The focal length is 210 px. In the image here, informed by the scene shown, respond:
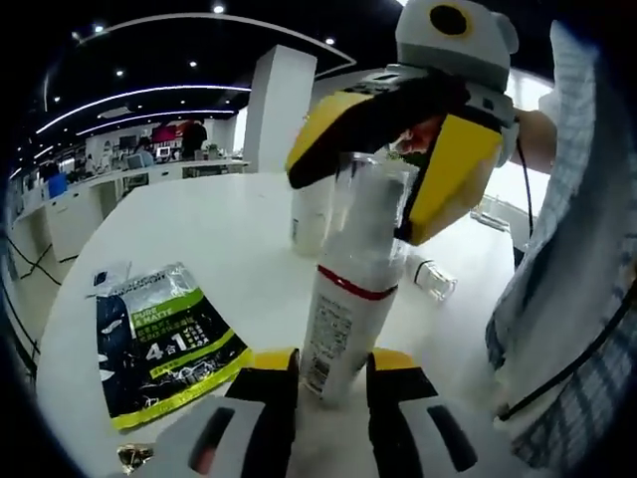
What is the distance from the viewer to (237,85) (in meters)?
2.99

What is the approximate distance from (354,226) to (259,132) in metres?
2.67

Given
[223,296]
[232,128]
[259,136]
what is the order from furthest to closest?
[232,128] → [259,136] → [223,296]

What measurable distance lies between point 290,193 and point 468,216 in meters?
0.84

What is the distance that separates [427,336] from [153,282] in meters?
0.27

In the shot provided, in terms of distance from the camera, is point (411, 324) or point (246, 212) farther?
point (246, 212)

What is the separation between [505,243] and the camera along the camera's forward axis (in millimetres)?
540

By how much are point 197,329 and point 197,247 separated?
0.15 m

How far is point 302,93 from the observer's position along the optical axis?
219.4cm

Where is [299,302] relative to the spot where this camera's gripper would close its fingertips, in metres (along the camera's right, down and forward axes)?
(-0.022, -0.005, 0.058)

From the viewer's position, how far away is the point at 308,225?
0.25 meters

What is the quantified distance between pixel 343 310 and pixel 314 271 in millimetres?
159

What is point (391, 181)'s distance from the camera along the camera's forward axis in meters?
0.06

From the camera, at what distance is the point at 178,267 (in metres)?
0.19

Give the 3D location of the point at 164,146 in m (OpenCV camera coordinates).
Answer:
(-2.914, -1.873, 2.568)

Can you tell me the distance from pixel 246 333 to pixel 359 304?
0.354 ft

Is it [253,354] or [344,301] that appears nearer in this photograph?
[344,301]

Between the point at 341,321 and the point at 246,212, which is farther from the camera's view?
the point at 246,212

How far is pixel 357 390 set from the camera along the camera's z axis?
111 millimetres

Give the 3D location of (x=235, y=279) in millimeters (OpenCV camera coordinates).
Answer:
(-92, 28, 196)

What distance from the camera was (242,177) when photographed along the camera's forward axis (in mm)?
833

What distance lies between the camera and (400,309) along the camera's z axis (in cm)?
19.0

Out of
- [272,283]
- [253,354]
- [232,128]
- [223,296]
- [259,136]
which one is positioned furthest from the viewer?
[232,128]

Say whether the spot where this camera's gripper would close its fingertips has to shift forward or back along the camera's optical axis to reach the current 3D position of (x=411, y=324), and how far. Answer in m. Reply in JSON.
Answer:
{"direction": "forward", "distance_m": 0.048}

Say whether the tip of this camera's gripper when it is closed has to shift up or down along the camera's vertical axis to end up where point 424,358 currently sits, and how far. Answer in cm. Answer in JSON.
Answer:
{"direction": "down", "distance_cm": 3.3}

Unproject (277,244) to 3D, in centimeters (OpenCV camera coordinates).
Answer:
(-6.8, -0.9, 27.9)

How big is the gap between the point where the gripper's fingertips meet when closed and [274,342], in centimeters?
4.1
